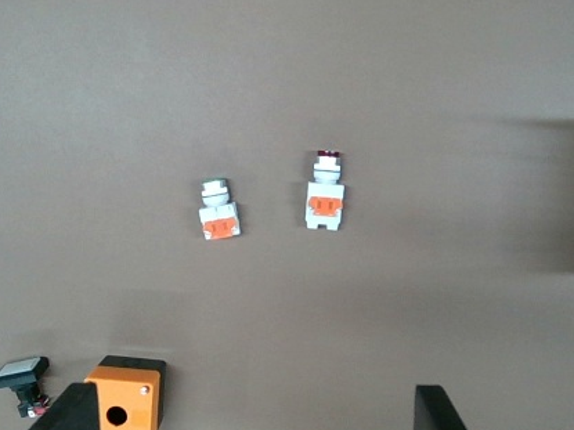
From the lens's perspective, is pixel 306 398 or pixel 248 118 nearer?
pixel 248 118

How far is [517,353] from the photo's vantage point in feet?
2.000

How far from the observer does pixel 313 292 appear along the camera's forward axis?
602mm

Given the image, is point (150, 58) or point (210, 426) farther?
point (210, 426)

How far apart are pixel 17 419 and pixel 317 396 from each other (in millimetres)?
348

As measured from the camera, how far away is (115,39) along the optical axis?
56.9 centimetres

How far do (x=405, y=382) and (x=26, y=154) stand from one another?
1.620ft

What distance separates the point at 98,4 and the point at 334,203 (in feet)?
1.068

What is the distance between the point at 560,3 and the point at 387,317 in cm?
38.7

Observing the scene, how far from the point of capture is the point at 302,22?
1.861 ft

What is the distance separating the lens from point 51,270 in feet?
1.963

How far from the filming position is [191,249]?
0.596 meters

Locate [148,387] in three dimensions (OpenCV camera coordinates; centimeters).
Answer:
(-14.2, 17.7, 54.9)

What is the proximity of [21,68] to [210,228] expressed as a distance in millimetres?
267

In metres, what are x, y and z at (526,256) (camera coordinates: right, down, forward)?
(0.268, 0.046, 0.596)

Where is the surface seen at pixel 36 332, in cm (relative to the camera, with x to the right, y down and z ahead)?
(-28.4, 13.3, 60.7)

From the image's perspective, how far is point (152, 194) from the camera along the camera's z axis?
0.589 m

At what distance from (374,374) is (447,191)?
223 millimetres

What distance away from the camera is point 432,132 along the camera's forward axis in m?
0.581

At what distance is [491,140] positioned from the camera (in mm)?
581

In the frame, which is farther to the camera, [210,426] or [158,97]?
[210,426]
